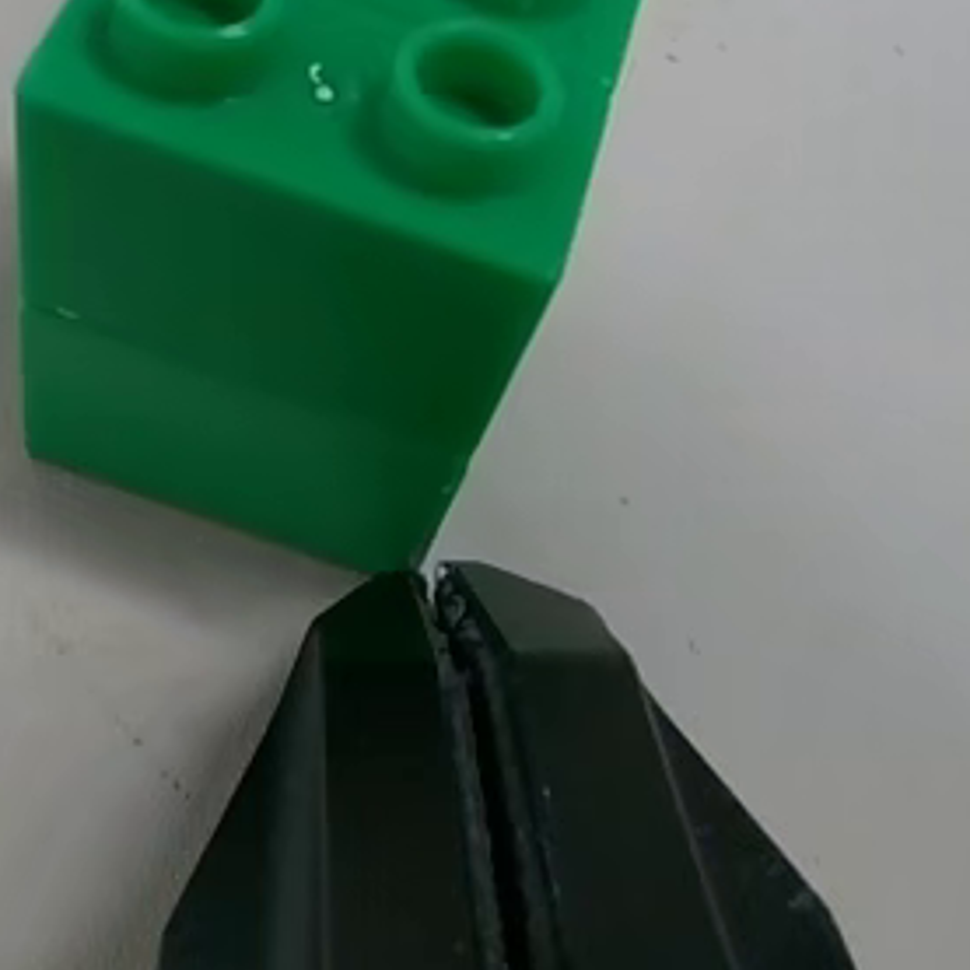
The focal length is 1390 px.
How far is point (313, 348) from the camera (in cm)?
8.7
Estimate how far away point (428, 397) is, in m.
0.09
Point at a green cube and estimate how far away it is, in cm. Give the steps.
Position in the image: (334, 194)
Opposite edges: (28, 63), (565, 256)
Size in pixels = √((565 - 28)² + (256 - 63)²) = 571 px
Actual size ≈ 3.3 cm
Distance = focal length · actual size / size in pixels = 1390 · 3.3 / 571 = 8.0 cm
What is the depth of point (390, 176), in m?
0.08
